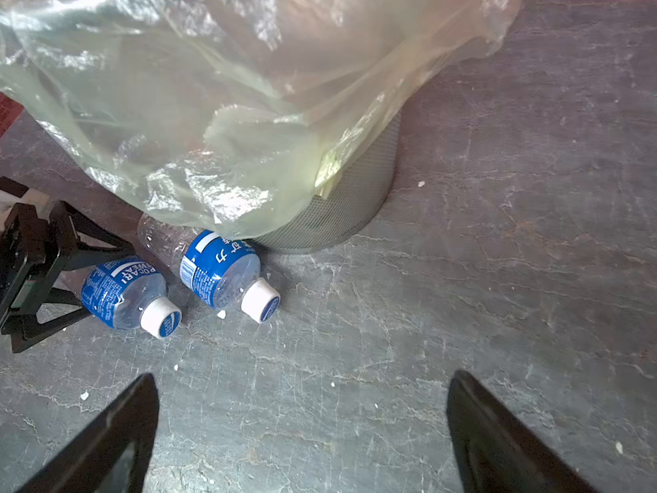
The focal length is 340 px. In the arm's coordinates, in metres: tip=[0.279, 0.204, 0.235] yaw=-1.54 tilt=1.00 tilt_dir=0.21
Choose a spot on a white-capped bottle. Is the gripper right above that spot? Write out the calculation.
White-capped bottle: pixel (215, 262)
Where the gripper would land: (365, 397)
Error right in the picture ≈ -0.114 m
Error up in the picture ≈ 0.098 m
Picture right, in the arm's axes = (cos(yaw), sin(yaw)) = (cos(-1.54), sin(-1.54)) = (0.031, -1.000)
Picture up, in the arm's axes = (-sin(yaw), cos(yaw)) = (1.000, 0.031)
Move = error right · picture right + error up · picture up = -0.114 · (0.031, -1.000) + 0.098 · (1.000, 0.031) = (0.094, 0.117) m
New position = tip + move = (0.279, 0.204) + (0.094, 0.117) = (0.373, 0.321) m
Length of the move = √(0.094² + 0.117²) = 0.150 m
Lined up (within 0.02 m)? 0.150 ≥ 0.02, so no
